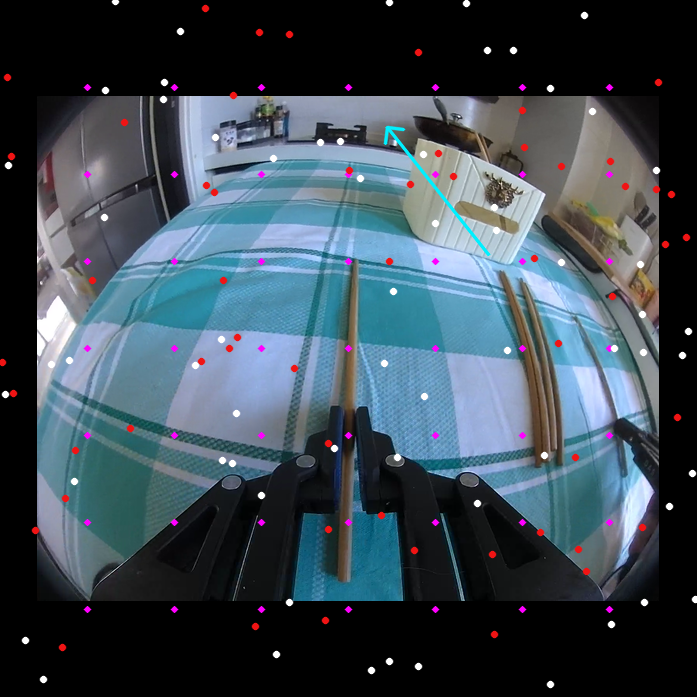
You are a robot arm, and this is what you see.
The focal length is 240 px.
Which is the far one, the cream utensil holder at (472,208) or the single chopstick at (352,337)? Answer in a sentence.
It would be the cream utensil holder.
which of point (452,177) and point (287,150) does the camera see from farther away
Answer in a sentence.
Point (287,150) is further.
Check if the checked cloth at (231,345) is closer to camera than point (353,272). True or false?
true
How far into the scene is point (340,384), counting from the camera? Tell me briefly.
Estimated at 5.4 in.
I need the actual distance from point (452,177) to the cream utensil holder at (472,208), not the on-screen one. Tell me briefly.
Roughly 1.8 in.
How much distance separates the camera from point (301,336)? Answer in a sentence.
It's roughly 6.1 in from the lens.
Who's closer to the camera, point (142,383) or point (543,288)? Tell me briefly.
Point (142,383), I think.
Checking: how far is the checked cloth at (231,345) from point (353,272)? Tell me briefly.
approx 4.6 in
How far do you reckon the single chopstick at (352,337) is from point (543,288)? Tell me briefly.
Straight line: 12.0 in.
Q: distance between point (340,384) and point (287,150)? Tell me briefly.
About 26.7 in apart.
